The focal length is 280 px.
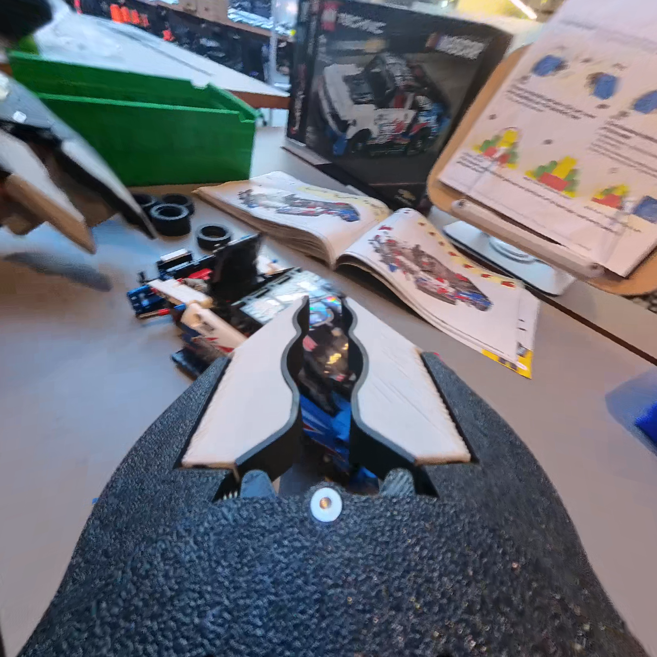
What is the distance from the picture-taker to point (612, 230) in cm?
35.4

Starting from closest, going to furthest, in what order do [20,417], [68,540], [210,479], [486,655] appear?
[486,655]
[210,479]
[68,540]
[20,417]

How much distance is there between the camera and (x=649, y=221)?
0.339m

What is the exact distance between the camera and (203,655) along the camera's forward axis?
0.119 feet

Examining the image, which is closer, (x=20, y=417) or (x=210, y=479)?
(x=210, y=479)

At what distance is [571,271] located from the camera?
0.376m

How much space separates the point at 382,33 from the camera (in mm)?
486

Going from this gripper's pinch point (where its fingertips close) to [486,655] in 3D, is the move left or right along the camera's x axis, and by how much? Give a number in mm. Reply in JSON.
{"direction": "right", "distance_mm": 21}

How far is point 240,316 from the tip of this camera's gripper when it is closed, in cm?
7.6

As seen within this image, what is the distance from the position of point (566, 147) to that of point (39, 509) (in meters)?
0.629

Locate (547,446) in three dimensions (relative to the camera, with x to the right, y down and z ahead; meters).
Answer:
(0.195, 0.105, 0.245)

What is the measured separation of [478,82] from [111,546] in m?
0.617

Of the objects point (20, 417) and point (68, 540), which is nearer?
point (68, 540)

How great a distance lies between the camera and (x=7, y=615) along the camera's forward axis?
0.126 m

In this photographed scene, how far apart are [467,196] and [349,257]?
0.233 metres

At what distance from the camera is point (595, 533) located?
0.202 metres

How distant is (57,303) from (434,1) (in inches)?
301.67

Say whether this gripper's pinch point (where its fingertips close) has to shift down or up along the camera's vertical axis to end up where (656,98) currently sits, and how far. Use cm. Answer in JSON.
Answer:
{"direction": "up", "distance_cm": 26.2}

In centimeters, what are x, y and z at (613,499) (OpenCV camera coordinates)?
(23.0, 13.8, 22.3)

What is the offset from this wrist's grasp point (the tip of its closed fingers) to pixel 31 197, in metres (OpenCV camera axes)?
(-0.217, -0.082, 0.049)

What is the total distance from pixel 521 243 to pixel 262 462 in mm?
467

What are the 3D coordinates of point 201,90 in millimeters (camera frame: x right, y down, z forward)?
(-240, -451, 522)

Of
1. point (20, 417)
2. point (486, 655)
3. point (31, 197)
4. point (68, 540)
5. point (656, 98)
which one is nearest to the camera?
point (486, 655)

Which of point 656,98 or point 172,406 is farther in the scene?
point 656,98

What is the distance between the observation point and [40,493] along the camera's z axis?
6.19 inches

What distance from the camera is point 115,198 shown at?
10.56 inches

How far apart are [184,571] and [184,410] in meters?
0.039
